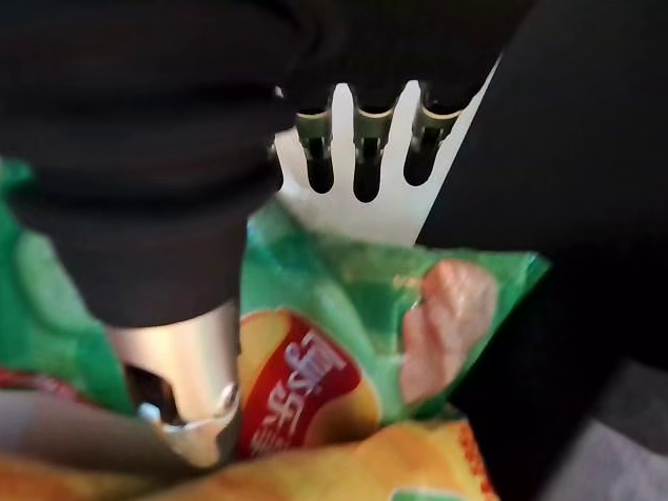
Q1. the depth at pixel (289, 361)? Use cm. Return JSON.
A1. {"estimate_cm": 13.9}

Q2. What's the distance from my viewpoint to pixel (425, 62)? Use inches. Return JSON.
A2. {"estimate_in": 2.8}

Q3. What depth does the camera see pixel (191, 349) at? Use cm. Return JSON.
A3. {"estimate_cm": 7.5}

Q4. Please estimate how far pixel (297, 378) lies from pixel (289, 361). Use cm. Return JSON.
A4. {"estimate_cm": 0.8}

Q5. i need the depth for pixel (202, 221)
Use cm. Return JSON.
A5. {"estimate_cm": 5.8}

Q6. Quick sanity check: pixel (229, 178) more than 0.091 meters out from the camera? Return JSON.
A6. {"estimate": false}

